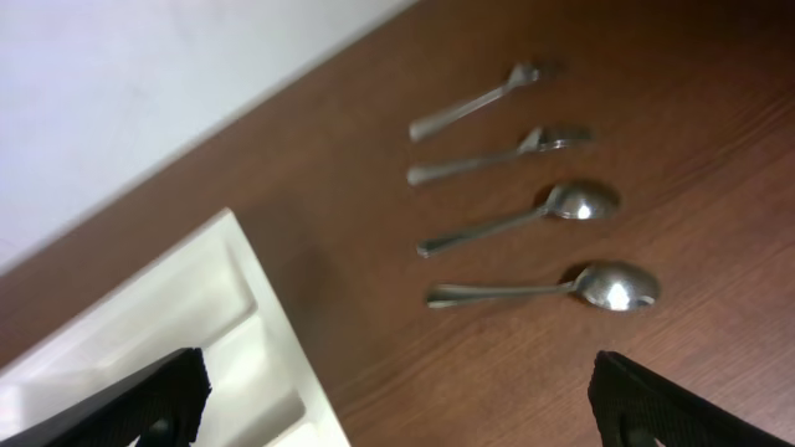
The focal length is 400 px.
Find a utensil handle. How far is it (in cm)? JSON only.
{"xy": [449, 296], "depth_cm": 35.4}
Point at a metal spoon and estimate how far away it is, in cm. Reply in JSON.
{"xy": [584, 199], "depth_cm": 35.7}
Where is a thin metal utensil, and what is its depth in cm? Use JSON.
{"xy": [555, 137], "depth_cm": 39.2}
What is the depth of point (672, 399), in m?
0.068
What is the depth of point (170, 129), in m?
0.524
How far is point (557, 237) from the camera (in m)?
0.351
